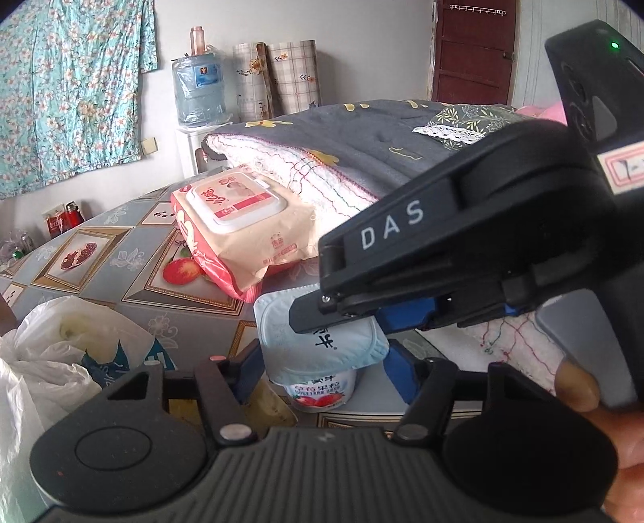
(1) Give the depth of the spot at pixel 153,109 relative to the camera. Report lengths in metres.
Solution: Somewhere near 1.27 metres.
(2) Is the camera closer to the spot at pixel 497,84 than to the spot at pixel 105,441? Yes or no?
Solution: no
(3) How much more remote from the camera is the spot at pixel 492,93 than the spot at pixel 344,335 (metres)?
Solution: The spot at pixel 492,93 is 1.70 metres farther back.
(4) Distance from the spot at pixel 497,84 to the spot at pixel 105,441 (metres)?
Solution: About 2.71 metres, straight-line.
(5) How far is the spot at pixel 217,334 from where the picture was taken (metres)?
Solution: Roughly 0.21 metres from the viewpoint.
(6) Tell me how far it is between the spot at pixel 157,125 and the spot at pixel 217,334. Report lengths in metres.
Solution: It's about 1.66 metres.
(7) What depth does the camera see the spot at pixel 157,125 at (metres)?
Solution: Its depth is about 1.34 metres.
